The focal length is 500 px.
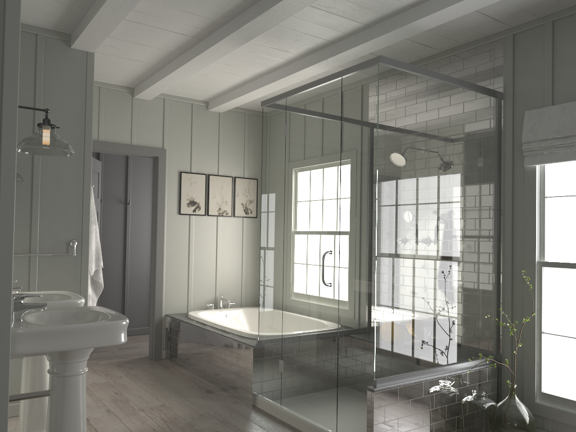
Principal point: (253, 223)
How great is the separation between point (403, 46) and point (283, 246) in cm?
180

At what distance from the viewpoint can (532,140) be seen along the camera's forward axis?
3255 millimetres

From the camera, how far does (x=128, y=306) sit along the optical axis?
6.34 metres

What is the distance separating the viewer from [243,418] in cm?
355

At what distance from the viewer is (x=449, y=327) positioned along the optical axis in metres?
3.21

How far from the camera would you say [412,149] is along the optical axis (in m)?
3.03

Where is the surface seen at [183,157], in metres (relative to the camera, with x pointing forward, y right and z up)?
(5.35, -0.75, 0.72)

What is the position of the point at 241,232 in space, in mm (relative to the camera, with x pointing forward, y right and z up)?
(5735, -141, -95)

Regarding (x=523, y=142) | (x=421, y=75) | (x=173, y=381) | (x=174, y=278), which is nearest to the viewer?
(x=421, y=75)

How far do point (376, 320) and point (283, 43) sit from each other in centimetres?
222

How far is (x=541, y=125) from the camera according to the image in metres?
3.22

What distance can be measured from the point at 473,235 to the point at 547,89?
41.4 inches

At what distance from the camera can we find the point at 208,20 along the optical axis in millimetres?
3431

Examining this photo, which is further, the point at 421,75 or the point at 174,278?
the point at 174,278

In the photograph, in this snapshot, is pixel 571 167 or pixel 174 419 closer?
pixel 571 167

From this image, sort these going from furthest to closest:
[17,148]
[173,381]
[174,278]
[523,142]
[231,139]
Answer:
1. [231,139]
2. [174,278]
3. [173,381]
4. [523,142]
5. [17,148]

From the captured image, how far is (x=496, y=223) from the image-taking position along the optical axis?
3484 mm

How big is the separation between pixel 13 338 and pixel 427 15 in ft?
9.54

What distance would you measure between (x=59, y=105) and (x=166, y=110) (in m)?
1.67

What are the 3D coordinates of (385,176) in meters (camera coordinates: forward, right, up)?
(2.90, 0.77, 0.27)

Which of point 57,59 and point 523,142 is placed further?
point 57,59

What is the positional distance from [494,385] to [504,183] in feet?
4.55

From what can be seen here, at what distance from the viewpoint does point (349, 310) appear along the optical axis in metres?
3.02
